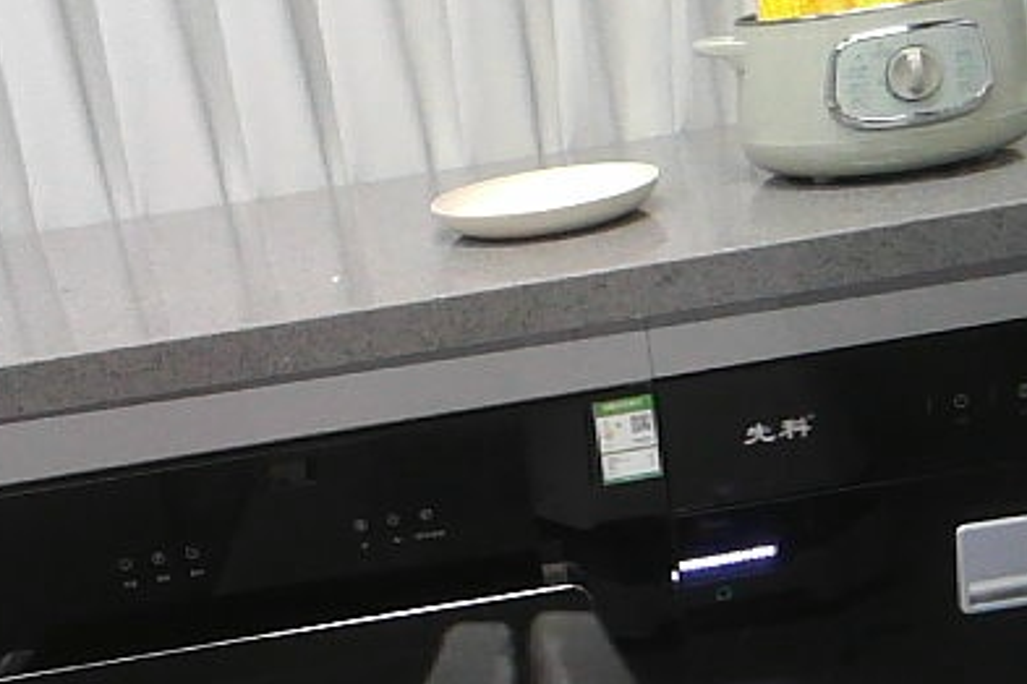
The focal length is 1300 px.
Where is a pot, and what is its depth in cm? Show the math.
Location: (908, 84)
Edges: (881, 7), (909, 169)
Size in pixels = √((909 - 881)² + (169 - 7)²) = 164 px
True size ≈ 12.6 cm
Depth = focal length · true size / size in pixels = 1300 · 12.6 / 164 = 99.9 cm
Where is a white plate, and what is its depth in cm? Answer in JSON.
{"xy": [555, 212], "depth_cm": 102.3}
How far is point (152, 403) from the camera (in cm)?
93.5
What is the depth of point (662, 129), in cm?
153.5
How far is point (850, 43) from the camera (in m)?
0.99
